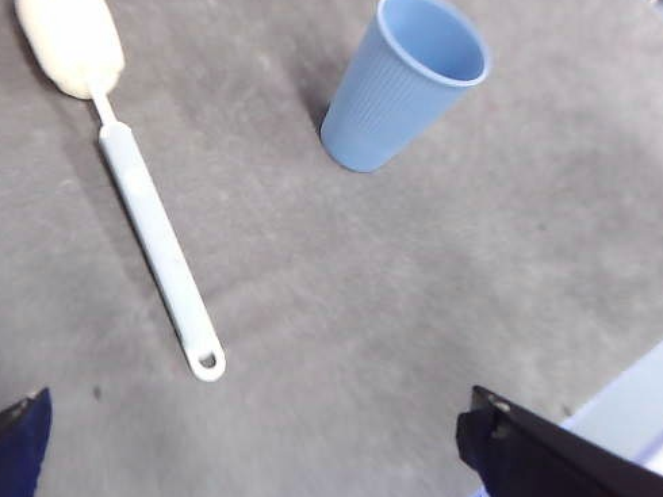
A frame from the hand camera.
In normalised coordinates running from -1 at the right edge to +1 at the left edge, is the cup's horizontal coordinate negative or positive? Negative.
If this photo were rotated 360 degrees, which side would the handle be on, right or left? Left.
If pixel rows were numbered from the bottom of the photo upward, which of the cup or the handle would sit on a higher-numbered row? The cup.
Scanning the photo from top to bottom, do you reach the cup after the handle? No.
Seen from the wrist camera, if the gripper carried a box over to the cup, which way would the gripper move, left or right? Right.
